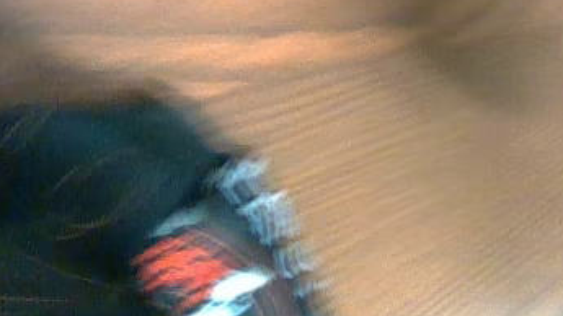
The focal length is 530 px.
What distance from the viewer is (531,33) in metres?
0.37

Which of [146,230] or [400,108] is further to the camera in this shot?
[400,108]

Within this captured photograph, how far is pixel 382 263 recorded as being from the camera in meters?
0.24

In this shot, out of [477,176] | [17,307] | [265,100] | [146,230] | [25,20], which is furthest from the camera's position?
[477,176]

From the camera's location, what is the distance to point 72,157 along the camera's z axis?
174mm

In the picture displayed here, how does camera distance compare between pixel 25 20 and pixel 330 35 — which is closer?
pixel 25 20

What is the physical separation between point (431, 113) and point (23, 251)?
21.0 cm

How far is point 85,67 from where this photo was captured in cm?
20.1

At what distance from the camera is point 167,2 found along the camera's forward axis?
22.6cm

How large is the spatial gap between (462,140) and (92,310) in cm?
21.9

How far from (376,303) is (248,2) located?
147mm

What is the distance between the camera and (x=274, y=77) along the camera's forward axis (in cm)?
24.2

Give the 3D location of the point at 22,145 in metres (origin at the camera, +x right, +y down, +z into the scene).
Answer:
(-0.076, -0.003, 0.171)

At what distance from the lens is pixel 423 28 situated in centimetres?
30.7

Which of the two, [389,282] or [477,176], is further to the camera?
[477,176]

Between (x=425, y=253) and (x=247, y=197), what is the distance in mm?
113

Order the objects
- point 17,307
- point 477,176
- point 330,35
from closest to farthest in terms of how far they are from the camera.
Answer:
point 17,307 < point 330,35 < point 477,176

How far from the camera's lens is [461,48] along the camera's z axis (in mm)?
320

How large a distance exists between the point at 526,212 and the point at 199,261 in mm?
224

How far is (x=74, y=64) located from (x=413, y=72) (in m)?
0.17

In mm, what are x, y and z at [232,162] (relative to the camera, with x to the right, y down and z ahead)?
(-17, 2, 195)

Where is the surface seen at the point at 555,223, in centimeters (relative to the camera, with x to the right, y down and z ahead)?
(18.1, 4.3, 32.7)

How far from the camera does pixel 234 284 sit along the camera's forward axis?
7.17 inches
